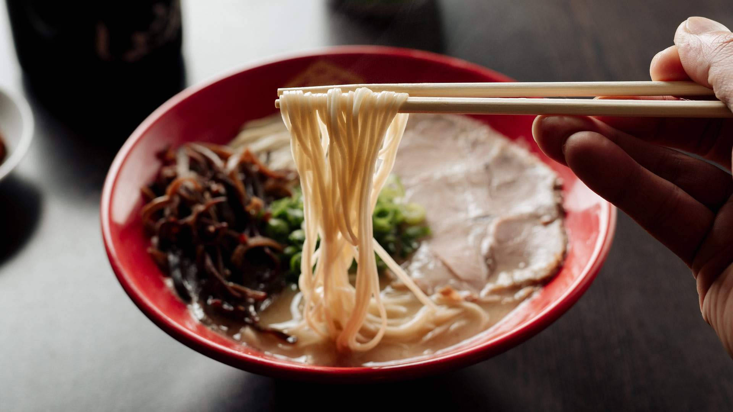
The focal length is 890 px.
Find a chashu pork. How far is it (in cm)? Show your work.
Pixel: (478, 208)
Edges: (423, 114), (525, 286)
Size in the image = sqrt((525 - 423)^2 + (286 - 114)^2) = 200 px
Actual size: about 9.3 cm
Depth = focal length * actual size / size in the image = 890 * 9.3 / 200 = 41.4 cm
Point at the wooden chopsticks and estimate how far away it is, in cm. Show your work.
Pixel: (526, 90)
Edges: (277, 90), (711, 90)
Size in the image = 711 - 277 = 434 px
Actual size: about 15.0 cm
Depth = focal length * actual size / size in the image = 890 * 15.0 / 434 = 30.8 cm
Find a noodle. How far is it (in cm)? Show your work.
Pixel: (344, 222)
Edges: (330, 90), (375, 345)
Size in the image = sqrt((375 - 330)^2 + (345 - 90)^2) = 259 px
Actual size: about 9.5 cm
Depth = focal length * actual size / size in the image = 890 * 9.5 / 259 = 32.6 cm
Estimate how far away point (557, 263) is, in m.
0.378
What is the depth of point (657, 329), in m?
0.378
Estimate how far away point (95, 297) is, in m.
0.395
